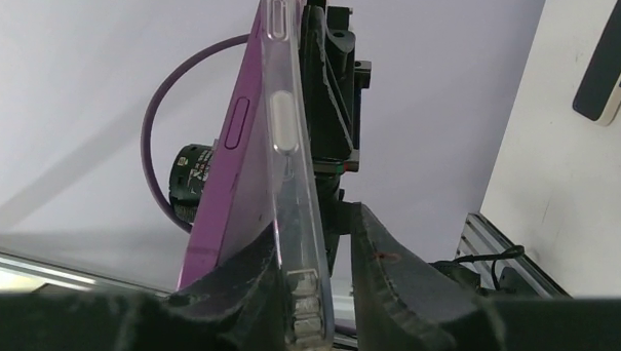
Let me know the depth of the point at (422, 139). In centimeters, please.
77.0 cm.
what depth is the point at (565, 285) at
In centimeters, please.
45.2 cm.
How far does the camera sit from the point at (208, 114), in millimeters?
794 mm.
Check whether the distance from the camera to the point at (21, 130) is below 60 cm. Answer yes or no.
No.
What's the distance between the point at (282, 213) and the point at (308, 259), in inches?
0.5 in.
